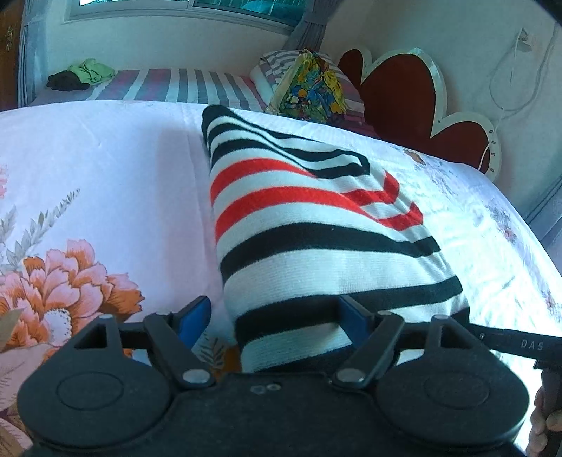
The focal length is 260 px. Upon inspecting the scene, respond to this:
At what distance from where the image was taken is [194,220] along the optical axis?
214 mm

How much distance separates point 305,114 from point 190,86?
0.641m

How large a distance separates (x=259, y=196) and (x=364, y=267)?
0.080 m

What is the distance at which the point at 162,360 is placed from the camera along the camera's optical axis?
0.216 ft

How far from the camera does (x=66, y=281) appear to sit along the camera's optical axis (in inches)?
5.45

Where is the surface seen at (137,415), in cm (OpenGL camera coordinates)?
(-3.0, -3.9, -4.1)

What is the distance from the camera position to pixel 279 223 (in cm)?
15.5

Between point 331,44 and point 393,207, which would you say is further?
point 331,44

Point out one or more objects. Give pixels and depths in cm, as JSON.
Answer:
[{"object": "striped knit garment", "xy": [316, 242], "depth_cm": 14.1}, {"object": "colourful printed pillow", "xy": [311, 89], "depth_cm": 112.8}, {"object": "red heart-shaped headboard", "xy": [403, 91], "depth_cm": 116.1}, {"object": "striped mattress", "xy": [183, 86], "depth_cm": 115.4}]

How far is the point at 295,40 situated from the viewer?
1430 millimetres

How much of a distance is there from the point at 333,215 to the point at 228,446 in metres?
0.141

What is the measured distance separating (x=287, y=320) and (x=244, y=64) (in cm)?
187.7

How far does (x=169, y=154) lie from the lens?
0.870ft

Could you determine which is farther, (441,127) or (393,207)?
(441,127)

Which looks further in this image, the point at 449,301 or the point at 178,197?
the point at 178,197

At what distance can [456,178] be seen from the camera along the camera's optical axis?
0.570 m

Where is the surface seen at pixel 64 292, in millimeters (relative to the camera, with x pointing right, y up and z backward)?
(-142, -37, -132)

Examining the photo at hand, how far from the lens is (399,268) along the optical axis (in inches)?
6.36
